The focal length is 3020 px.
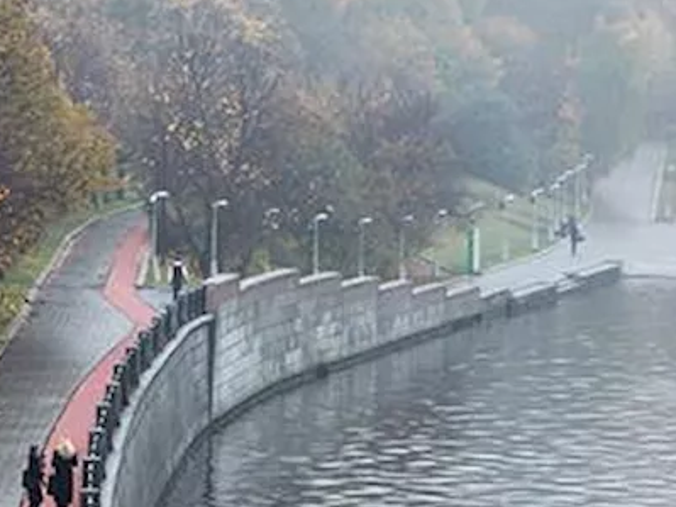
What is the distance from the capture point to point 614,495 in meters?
78.4

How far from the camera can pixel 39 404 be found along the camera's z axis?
69865mm

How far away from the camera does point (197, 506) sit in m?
74.0

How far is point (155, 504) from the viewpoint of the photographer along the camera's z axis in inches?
2794

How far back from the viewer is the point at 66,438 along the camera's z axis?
210 ft

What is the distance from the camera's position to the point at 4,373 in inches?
2958

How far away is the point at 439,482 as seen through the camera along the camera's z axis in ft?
260

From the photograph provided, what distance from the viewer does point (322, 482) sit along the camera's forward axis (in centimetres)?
7838

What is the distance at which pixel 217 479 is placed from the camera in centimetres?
7833
